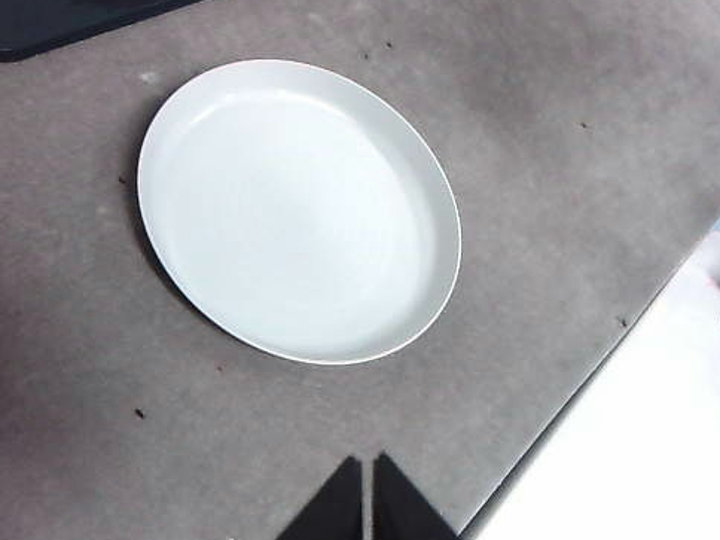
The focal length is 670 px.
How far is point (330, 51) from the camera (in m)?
0.444
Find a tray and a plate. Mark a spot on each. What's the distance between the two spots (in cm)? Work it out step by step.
Tray: pixel (17, 6), depth ≈ 35.4 cm
Plate: pixel (299, 209), depth ≈ 38.6 cm
Difference in the image plane ≈ 17.6 cm
Depth difference = 38.6 - 35.4 = 3.2 cm
Straight-line distance = √(difference in the image plane² + depth difference²) = √(17.6² + 3.2²) = 17.9 cm
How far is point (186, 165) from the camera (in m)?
0.363
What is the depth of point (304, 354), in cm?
35.0
